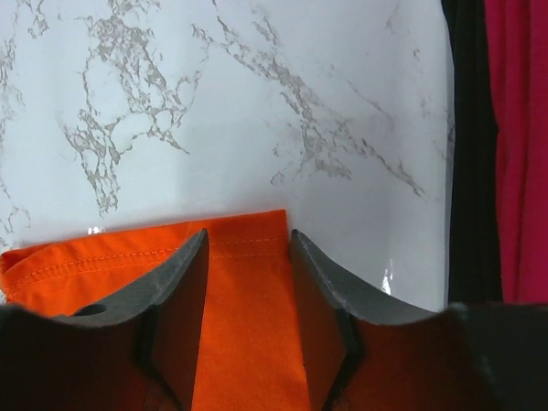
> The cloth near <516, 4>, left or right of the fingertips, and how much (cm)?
That's 7.9 centimetres right.
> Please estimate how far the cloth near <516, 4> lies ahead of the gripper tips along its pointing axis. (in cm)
It's 2.8 centimetres.
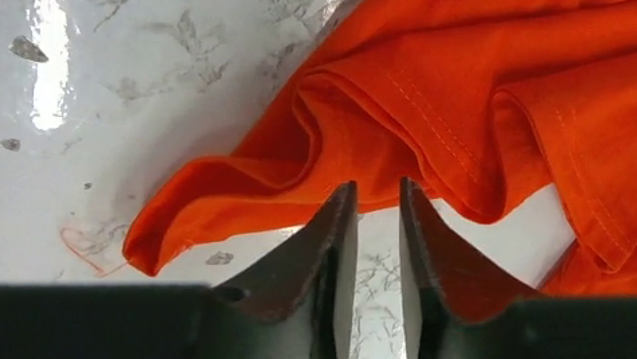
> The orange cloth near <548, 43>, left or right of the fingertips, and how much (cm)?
That's 6.9 centimetres right.
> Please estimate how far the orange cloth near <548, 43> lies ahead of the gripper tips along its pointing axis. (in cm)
It's 8.1 centimetres.
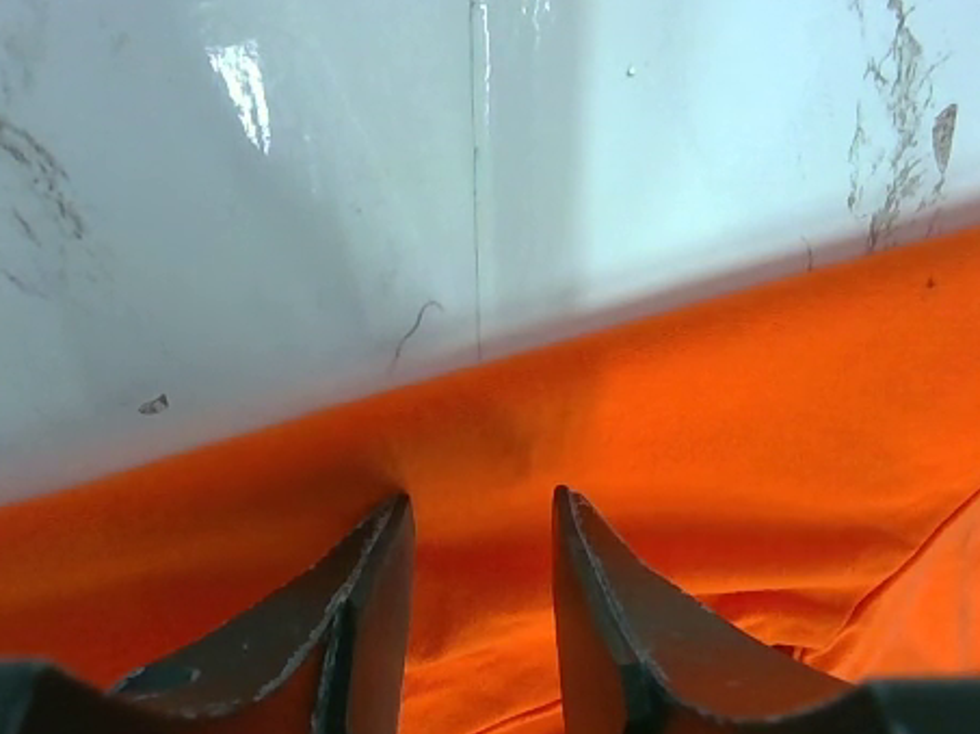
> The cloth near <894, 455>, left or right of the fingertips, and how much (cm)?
That's 10.0 centimetres right.
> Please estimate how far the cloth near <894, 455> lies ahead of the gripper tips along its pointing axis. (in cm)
It's 4.0 centimetres.
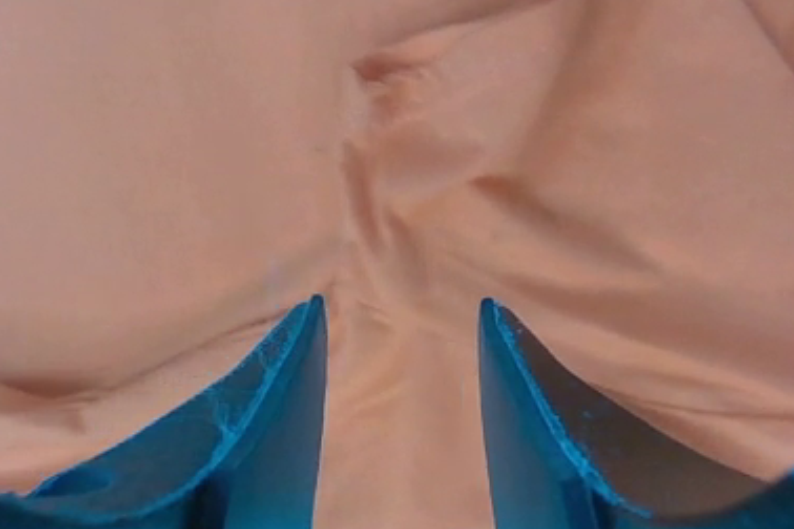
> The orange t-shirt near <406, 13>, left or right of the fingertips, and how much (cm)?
That's 0.2 centimetres right.
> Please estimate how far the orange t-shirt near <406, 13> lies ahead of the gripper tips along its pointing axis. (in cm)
It's 16.4 centimetres.
